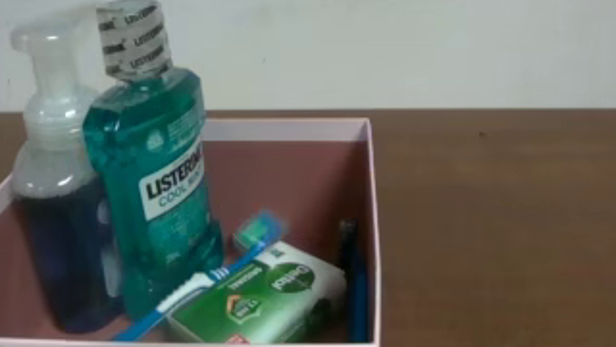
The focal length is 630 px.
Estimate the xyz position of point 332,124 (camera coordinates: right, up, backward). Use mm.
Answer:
(15, 30, -380)

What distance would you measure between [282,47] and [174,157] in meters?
0.305

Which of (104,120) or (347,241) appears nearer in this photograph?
(104,120)

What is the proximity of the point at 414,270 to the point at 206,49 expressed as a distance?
0.324 metres

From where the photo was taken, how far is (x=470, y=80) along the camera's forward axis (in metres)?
0.607

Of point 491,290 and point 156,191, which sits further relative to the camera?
point 491,290

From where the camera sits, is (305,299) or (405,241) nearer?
(305,299)

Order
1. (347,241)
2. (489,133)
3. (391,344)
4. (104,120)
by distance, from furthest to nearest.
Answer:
(489,133) → (347,241) → (391,344) → (104,120)

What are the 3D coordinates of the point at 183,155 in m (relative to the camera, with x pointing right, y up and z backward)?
(-0.065, 0.010, -0.328)

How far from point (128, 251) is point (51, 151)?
0.065 meters

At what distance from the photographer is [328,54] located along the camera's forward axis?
60.4 cm

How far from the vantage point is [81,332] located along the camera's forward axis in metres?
0.355

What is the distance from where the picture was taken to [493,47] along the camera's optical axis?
0.590 m

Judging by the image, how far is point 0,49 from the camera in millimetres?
619

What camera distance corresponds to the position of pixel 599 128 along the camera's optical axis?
22.62 inches

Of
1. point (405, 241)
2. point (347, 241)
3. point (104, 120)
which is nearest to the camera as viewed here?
point (104, 120)

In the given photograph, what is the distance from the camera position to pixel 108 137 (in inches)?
11.69

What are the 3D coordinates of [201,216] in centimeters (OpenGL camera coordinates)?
(-6.1, -2.5, -36.0)

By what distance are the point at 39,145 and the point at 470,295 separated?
0.843 ft

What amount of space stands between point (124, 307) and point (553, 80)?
0.452m

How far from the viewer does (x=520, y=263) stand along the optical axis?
401 millimetres

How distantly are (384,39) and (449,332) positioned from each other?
326 mm

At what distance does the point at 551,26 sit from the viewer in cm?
57.6
